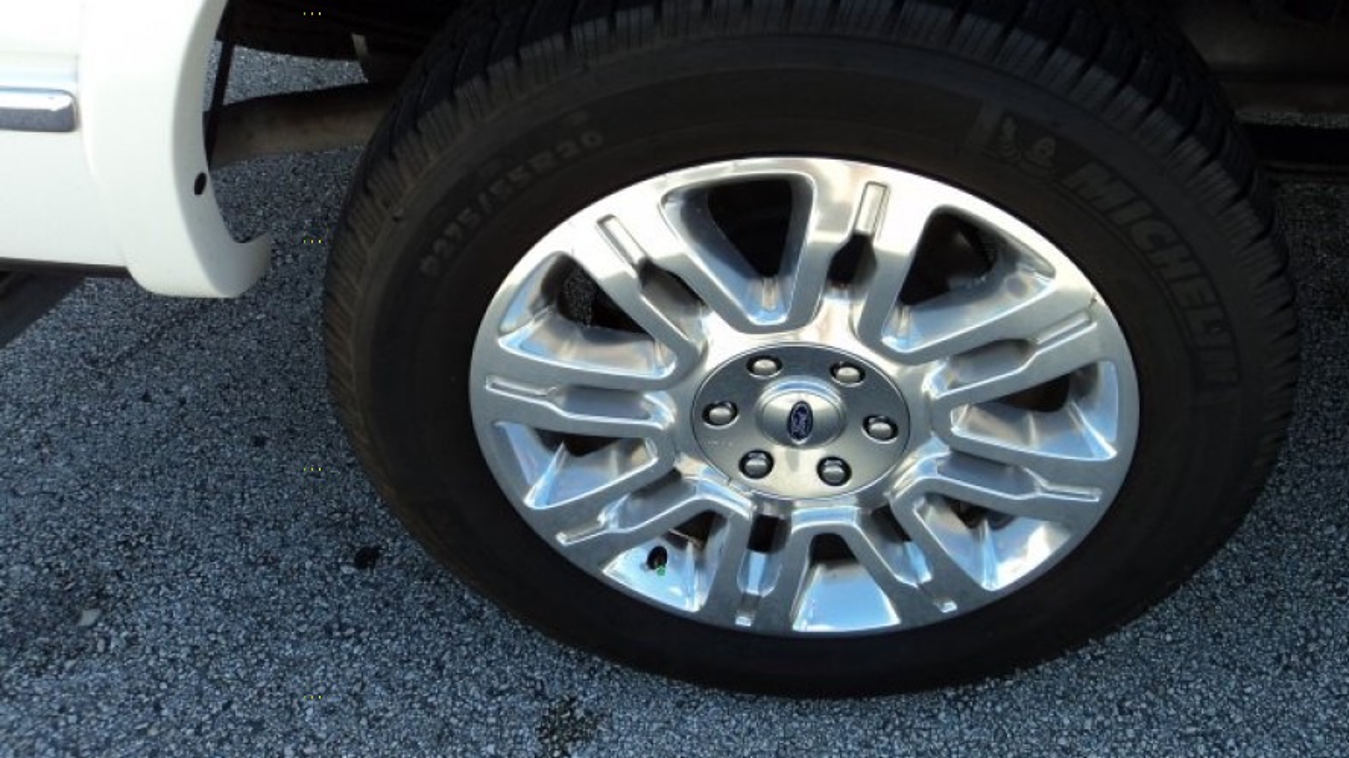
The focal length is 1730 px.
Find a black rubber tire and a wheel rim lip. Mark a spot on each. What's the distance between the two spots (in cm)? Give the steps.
Black rubber tire: at (831, 81), depth ≈ 129.4 cm
Wheel rim lip: at (772, 337), depth ≈ 141.8 cm
Difference in the image plane ≈ 20.0 cm
Depth difference = 141.8 - 129.4 = 12.4 cm
Straight-line distance = √(difference in the image plane² + depth difference²) = √(20.0² + 12.4²) = 23.5 cm
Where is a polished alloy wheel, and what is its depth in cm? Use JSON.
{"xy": [801, 397], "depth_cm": 144.5}
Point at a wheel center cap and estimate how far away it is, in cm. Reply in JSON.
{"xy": [799, 421], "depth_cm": 145.5}
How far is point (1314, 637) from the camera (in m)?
1.683
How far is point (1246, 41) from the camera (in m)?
1.713
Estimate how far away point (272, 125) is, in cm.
171.3
